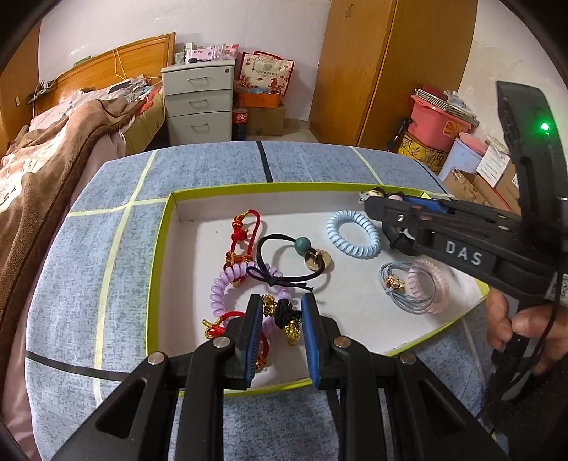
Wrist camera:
Taking point 401,168 as the reference, point 358,83 is farther away by 19.5 in.
Taking point 461,206 as the reference, point 224,76 is farther away by 28.4 in.
Taking point 461,191 as the reference, point 301,77 is farther away by 30.1 in.
Point 251,197 is at a depth of 7.3 in.
Point 224,76 and point 251,197 sit about 42.9 in from each other.
From point 301,77 to point 358,83 it is 27.3 in.
